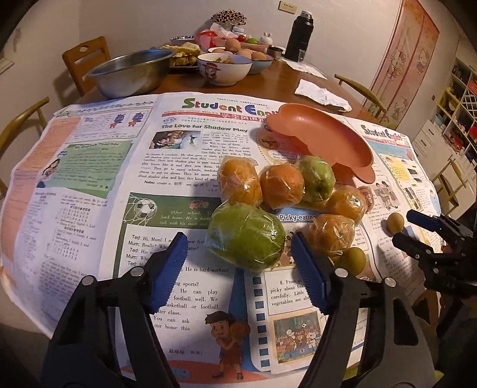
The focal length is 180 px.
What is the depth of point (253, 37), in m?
0.86
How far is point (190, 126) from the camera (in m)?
0.22
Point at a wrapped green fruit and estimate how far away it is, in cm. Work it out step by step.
Position in the image: (246, 235)
Opposite edges: (208, 224), (283, 249)
Span in pixels = √((283 − 208)² + (249 − 224)²) = 79 px
True span ≈ 5.1 cm
Depth = focal length × true span ÷ span in pixels = 180 × 5.1 ÷ 79 = 11.6 cm
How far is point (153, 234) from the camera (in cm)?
13.6
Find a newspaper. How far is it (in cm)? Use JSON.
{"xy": [89, 179], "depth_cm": 15.3}
